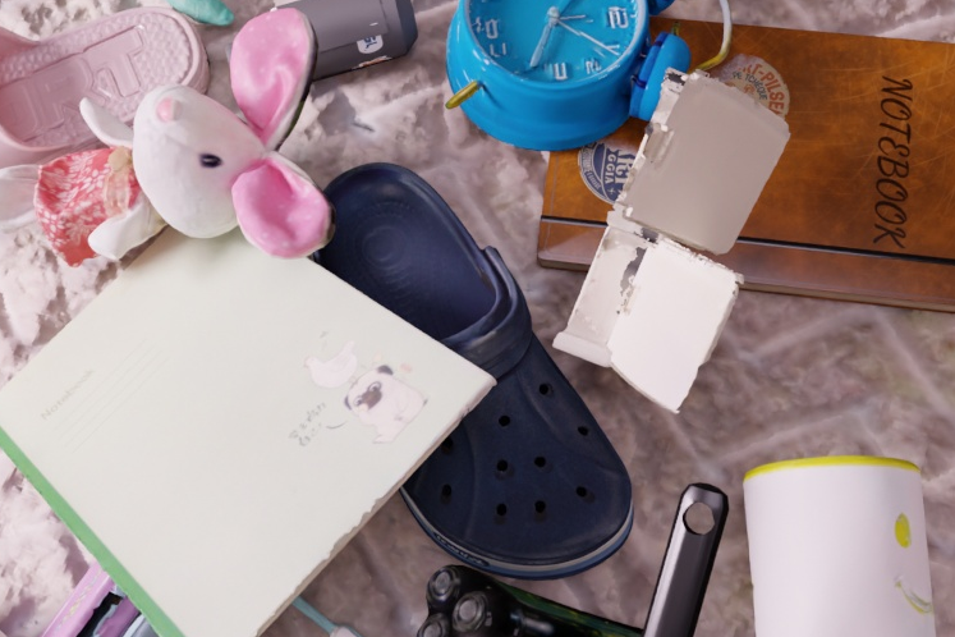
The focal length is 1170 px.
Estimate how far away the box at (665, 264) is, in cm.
53.5
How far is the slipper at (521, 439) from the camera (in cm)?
60.0
